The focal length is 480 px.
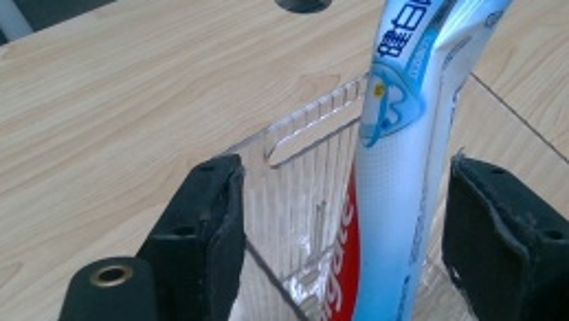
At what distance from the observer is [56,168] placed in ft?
0.940

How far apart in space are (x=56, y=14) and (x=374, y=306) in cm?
145.1

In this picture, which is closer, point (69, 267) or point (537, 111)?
point (69, 267)

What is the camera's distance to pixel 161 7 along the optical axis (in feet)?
1.253

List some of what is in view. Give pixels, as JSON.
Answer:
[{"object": "small clear plastic box", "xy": [537, 161]}]

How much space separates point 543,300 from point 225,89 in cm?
28.0

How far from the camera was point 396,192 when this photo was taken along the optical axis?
0.161 m

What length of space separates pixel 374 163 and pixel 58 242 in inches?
7.25

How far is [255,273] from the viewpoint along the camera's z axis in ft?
0.463

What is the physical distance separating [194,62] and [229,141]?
0.256 ft

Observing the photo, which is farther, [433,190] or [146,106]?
[146,106]

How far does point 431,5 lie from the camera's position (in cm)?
15.3

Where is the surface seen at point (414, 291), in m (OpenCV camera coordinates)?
(0.049, 0.049, 0.176)

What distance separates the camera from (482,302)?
0.280ft

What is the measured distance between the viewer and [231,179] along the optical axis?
0.095m

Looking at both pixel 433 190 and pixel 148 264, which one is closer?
pixel 148 264

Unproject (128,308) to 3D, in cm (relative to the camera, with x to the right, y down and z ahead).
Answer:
(-2.0, 1.9, 6.2)

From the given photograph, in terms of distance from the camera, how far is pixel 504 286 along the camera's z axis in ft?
0.253
